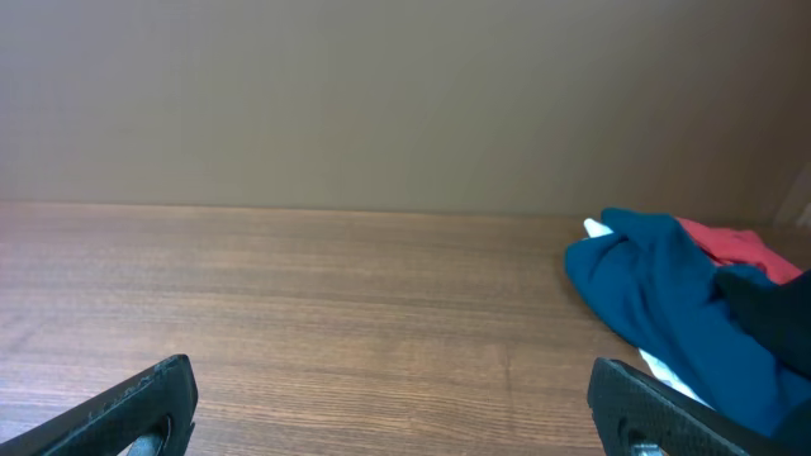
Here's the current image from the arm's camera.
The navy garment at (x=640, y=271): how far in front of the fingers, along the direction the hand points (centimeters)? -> Roughly 27.8 cm
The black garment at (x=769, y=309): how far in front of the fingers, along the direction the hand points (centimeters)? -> Roughly 20.3 cm
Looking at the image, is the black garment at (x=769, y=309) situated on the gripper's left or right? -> Right
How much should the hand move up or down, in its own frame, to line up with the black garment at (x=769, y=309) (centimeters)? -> 12.7 cm down
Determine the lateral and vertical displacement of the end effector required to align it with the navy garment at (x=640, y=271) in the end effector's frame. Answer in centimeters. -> 23.3 cm right, then 13.6 cm down
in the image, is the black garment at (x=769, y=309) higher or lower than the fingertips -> Higher
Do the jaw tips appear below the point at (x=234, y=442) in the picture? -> No
